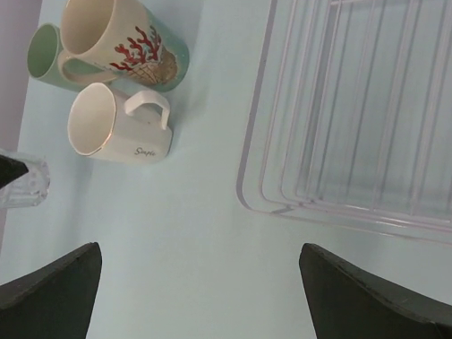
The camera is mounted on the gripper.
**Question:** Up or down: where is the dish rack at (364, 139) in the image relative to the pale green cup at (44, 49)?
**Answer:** Down

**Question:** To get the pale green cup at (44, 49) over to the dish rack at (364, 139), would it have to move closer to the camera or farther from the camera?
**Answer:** Closer

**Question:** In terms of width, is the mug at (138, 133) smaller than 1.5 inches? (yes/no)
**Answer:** No

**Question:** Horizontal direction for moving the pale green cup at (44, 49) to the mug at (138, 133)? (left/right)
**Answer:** Right

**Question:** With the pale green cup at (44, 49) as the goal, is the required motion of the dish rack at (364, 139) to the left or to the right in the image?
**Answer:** Left

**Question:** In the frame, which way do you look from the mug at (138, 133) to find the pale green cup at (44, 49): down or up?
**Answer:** Up

